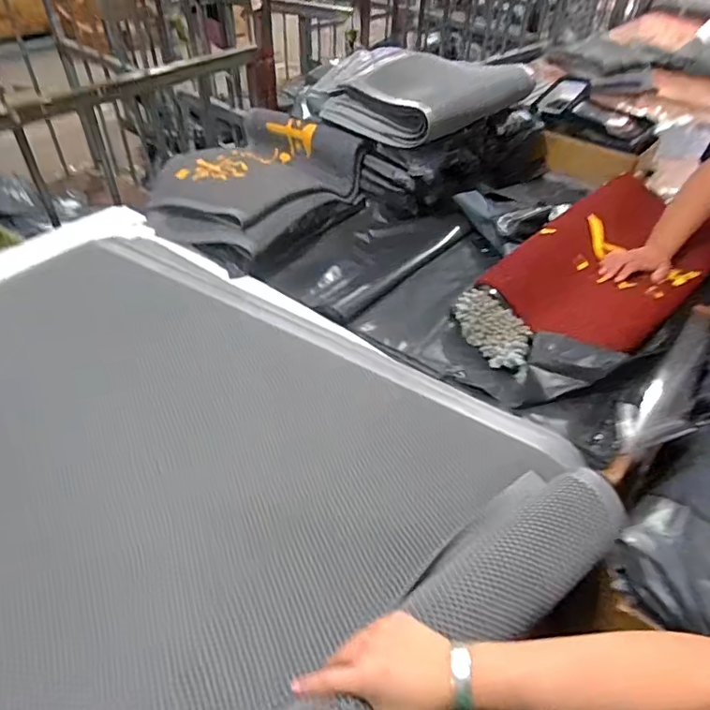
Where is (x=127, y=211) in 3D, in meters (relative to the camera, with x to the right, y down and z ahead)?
(-0.558, -0.353, 1.318)

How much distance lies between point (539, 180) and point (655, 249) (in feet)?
1.582

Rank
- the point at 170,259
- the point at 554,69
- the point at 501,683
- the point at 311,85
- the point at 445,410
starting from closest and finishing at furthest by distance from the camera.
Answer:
the point at 501,683 → the point at 445,410 → the point at 170,259 → the point at 311,85 → the point at 554,69

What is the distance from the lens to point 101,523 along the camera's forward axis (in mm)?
964

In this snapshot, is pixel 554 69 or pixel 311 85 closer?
pixel 311 85

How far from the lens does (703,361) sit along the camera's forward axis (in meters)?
1.104

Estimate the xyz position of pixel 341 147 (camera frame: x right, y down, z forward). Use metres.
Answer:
(-0.035, -0.528, 1.366)

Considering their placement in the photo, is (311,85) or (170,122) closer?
(311,85)

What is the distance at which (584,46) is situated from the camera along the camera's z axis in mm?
2321

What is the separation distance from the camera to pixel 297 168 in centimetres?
138.0

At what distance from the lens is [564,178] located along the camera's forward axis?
1498mm

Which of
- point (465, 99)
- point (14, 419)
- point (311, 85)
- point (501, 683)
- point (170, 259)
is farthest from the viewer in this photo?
point (311, 85)

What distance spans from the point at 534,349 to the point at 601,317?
0.205 metres

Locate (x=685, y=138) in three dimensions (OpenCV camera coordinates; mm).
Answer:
(1165, -765, 1893)

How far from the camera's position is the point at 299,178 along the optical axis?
1.379 meters

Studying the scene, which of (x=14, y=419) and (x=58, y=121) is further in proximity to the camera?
(x=58, y=121)

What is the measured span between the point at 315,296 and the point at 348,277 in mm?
95

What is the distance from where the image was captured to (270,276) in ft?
3.791

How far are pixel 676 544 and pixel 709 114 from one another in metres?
1.808

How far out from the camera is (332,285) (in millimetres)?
1136

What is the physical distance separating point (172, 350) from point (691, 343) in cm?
103.7

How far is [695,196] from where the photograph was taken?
113.7 centimetres

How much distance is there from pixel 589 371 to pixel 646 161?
38.58 inches
